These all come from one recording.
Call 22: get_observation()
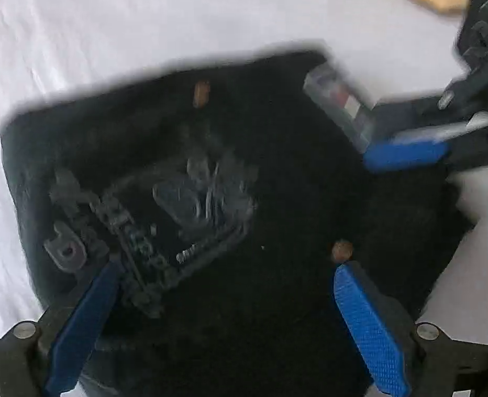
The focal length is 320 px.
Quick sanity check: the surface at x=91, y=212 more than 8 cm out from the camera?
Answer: Yes.
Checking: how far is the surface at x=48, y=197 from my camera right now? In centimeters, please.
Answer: 14.1 cm.
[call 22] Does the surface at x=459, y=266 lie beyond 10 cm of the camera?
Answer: Yes.
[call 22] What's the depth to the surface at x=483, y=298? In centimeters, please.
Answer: 16.9 cm.
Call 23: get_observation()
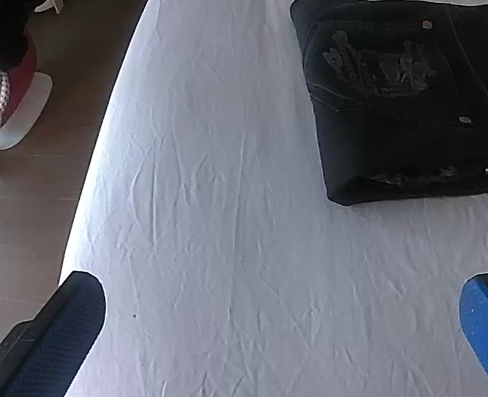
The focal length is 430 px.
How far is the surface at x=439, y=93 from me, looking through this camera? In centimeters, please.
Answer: 27.9 cm.
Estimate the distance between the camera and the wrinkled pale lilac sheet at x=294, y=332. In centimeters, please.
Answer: 22.8 cm.
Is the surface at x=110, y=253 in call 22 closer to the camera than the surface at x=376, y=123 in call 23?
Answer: Yes.
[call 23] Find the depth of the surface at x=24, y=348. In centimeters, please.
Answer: 8.0 cm.
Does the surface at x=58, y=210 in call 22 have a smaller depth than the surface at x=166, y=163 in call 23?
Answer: Yes.
